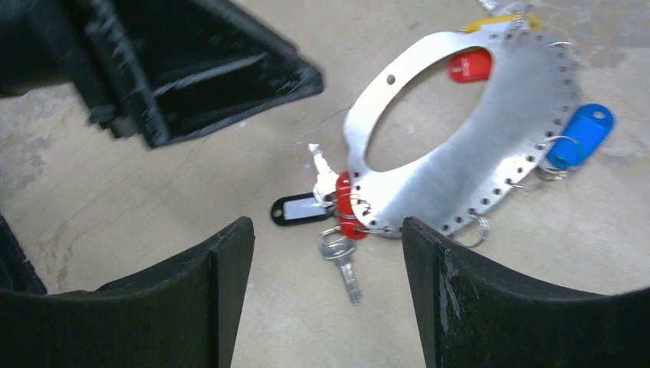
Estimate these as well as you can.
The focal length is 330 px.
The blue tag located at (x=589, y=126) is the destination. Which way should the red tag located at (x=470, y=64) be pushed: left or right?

right

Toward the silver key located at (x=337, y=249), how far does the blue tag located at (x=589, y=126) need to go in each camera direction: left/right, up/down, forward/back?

15.3 cm left, 8.0 cm down, 2.9 cm forward

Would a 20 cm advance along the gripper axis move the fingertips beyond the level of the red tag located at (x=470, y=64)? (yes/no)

yes

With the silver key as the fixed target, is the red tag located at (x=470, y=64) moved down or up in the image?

down

